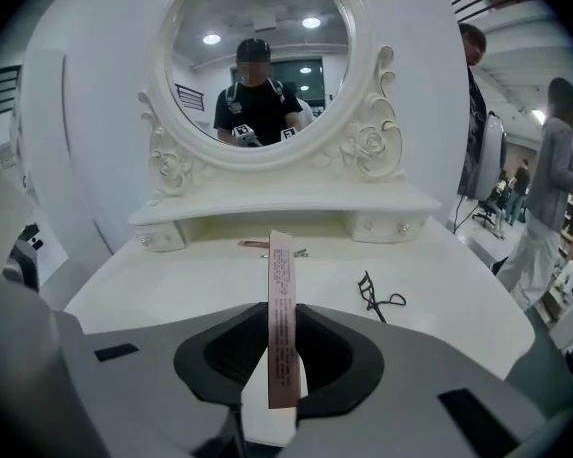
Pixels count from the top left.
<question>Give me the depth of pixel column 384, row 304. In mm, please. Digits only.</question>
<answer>172</answer>
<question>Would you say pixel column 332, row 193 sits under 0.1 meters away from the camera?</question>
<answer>no</answer>
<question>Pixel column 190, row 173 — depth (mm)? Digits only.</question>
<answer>351</answer>
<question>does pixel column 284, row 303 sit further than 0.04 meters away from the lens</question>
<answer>yes</answer>
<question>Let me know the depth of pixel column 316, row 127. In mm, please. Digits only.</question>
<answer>282</answer>
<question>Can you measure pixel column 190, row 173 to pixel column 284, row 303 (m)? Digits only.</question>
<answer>0.407</answer>
